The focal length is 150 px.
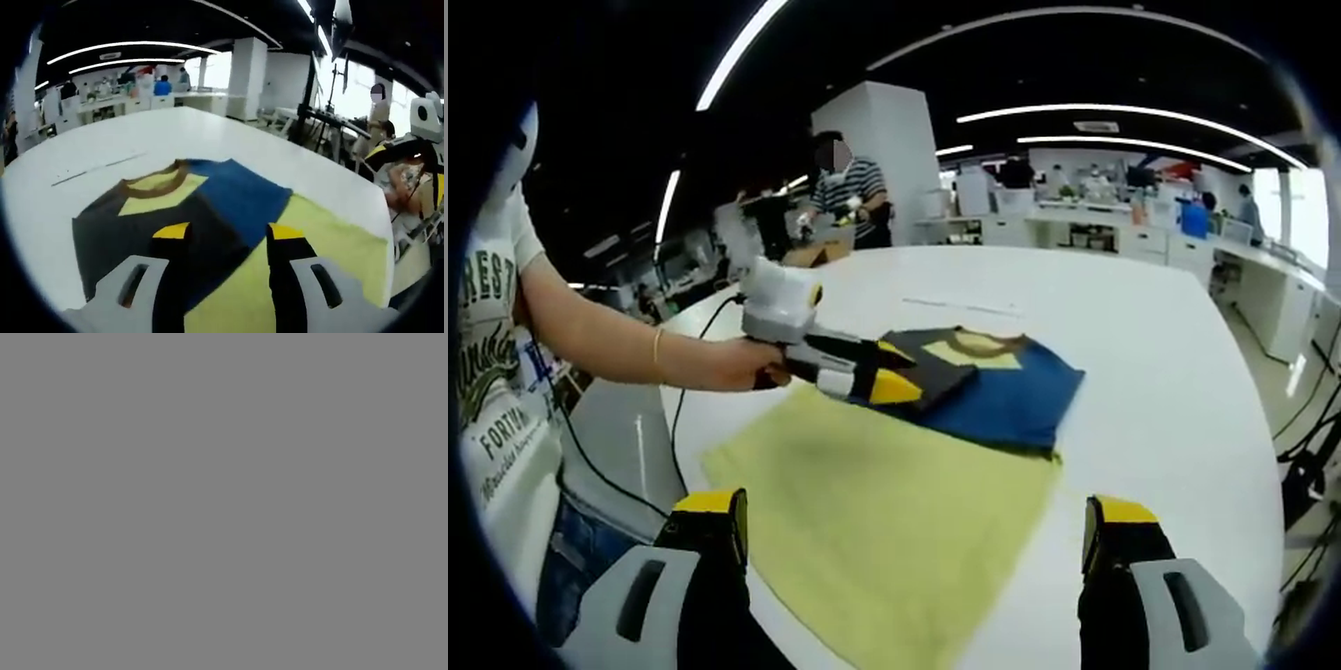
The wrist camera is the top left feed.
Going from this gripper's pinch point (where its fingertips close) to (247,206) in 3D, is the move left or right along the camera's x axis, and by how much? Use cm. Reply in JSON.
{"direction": "right", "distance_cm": 3.1}

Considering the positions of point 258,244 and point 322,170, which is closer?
point 258,244

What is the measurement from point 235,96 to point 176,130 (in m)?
3.043

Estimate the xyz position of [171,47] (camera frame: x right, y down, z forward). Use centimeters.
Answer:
(-211.2, -435.9, 391.3)

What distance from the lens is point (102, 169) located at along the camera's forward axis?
23.6 centimetres

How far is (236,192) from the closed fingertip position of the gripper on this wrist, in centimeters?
11.5

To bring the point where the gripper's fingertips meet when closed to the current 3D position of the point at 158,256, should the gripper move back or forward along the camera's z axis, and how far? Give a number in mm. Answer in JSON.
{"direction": "back", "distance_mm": 60}

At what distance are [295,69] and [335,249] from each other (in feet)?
15.128

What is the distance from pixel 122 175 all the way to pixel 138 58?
652.4cm

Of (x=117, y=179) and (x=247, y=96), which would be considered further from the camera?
(x=247, y=96)

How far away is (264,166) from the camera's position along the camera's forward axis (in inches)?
12.91

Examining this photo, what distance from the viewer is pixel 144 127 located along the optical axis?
493 mm

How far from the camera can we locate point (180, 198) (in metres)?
0.206

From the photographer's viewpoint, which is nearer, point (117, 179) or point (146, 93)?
point (117, 179)

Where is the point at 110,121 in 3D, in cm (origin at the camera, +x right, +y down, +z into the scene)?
(-62.6, -22.9, 57.4)

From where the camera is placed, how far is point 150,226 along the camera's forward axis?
6.03 inches

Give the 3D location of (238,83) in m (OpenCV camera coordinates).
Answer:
(0.298, -2.213, 3.620)

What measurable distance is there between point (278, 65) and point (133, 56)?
17.430 feet

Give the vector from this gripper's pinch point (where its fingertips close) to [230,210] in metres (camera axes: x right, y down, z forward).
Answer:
(0.006, 0.016, 0.076)

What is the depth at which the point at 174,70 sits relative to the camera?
16.896ft

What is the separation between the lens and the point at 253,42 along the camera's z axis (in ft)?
9.406

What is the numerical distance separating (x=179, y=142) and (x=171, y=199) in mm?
223

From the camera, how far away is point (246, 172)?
11.35 inches

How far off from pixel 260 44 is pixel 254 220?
4.524m

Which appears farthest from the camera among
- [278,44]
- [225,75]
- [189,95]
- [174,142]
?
[225,75]

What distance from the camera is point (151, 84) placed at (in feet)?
5.935

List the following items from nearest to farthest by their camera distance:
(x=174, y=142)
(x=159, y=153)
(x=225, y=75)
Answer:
1. (x=159, y=153)
2. (x=174, y=142)
3. (x=225, y=75)
